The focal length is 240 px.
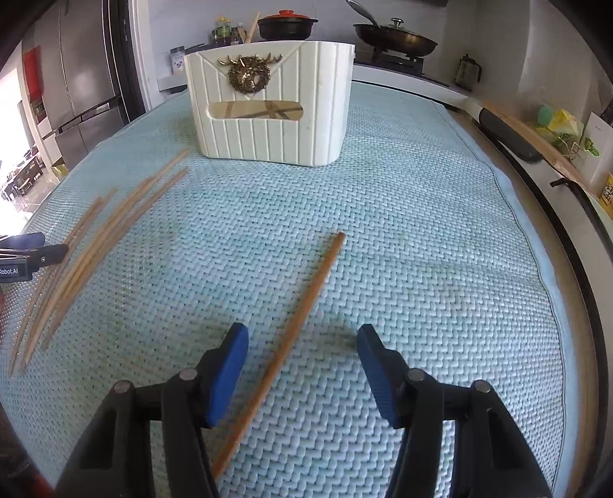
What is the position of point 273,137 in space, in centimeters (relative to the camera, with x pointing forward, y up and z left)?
(21.1, 10.7, 3.1)

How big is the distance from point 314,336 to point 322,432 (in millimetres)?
53

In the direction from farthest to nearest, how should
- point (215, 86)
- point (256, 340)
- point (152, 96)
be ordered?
point (152, 96), point (215, 86), point (256, 340)

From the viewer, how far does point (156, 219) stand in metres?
0.179

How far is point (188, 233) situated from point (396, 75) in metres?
0.681

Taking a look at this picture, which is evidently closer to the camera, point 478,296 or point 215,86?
point 478,296

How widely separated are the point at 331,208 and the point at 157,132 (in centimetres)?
36.1

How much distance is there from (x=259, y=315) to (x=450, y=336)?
11.8cm

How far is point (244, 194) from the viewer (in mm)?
197

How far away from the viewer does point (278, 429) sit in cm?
9.0

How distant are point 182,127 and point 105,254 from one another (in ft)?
0.899

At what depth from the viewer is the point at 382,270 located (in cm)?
15.3

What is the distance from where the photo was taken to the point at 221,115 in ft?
0.657

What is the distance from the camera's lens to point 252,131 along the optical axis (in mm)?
209

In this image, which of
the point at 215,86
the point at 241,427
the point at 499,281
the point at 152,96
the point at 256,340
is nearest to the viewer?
the point at 241,427

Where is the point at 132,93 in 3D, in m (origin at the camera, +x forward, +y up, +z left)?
(0.561, 0.588, 0.631)

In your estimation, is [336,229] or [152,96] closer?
[336,229]

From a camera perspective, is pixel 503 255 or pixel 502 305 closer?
pixel 502 305

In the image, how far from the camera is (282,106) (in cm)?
18.5

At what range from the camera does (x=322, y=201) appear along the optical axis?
193 mm

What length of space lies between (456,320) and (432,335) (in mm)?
24

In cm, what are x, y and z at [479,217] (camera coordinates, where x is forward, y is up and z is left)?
(19.7, 3.5, -17.7)

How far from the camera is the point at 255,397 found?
0.327ft
